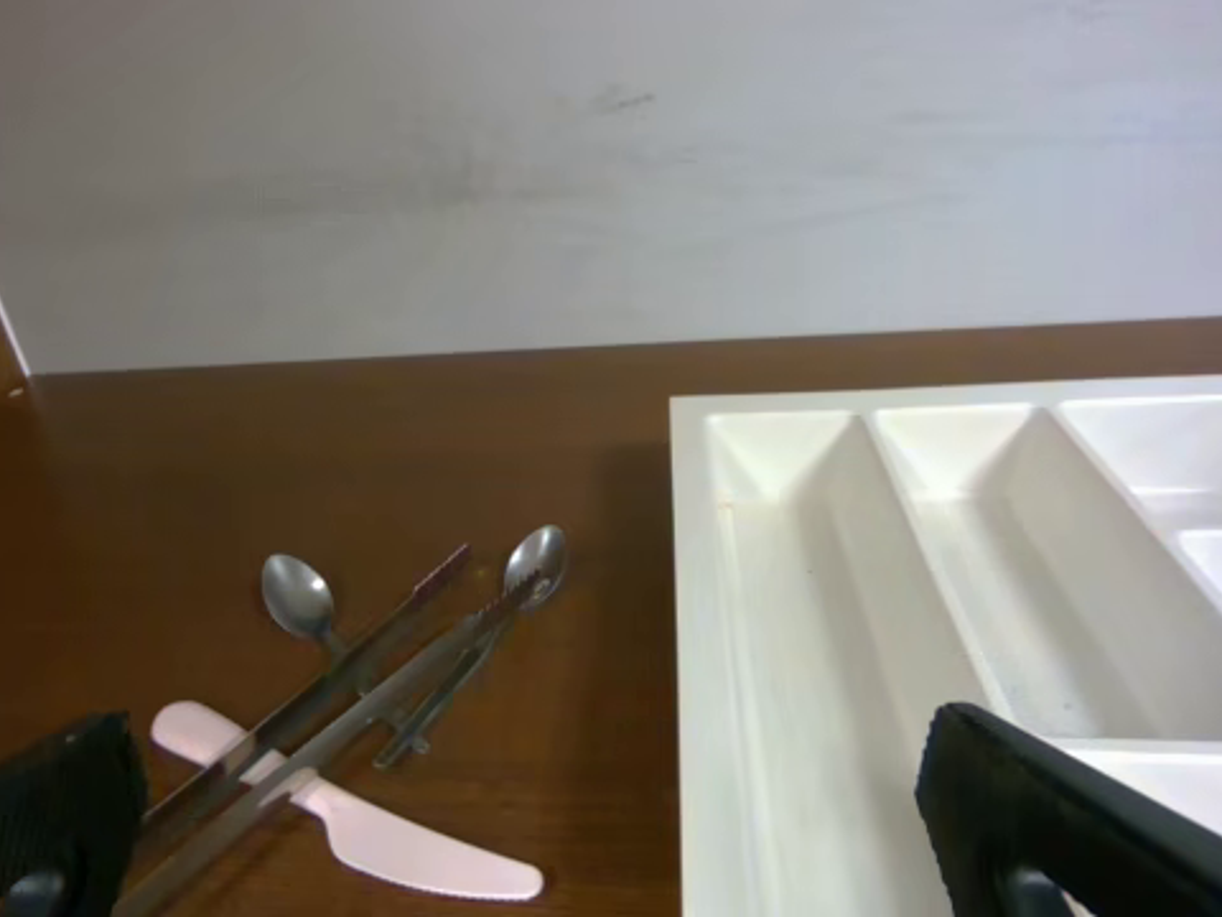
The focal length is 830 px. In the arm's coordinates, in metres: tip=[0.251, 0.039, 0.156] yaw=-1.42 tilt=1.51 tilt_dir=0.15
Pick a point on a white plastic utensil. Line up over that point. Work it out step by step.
White plastic utensil: at (385, 844)
Going straight down, the gripper lands: below the image
Gap right in the image ≈ -0.067 m
Gap up in the image ≈ 0.107 m
Image right, in the arm's axes = (cos(yaw), sin(yaw)) = (cos(-1.42), sin(-1.42)) = (0.150, -0.989)
Image up, in the arm's axes = (-sin(yaw), cos(yaw)) = (0.989, 0.150)
Move = gap right * image right + gap up * image up = -0.067 * (0.150, -0.989) + 0.107 * (0.989, 0.150) = (0.096, 0.082) m
Target = tip + move = (0.251, 0.039) + (0.096, 0.082) = (0.347, 0.121) m
Distance to move = sqrt(0.096^2 + 0.082^2) = 0.126 m
Lined up already (within 0.02 m)? 0.126 >= 0.02, so no
